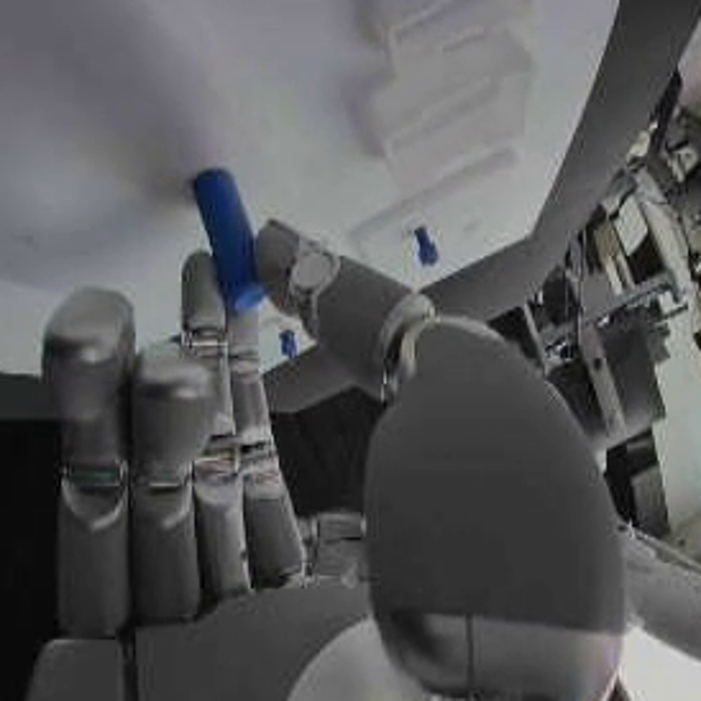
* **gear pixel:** Not visible.
* **small blue peg pixel:** (226, 231)
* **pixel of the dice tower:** No dice tower in this image.
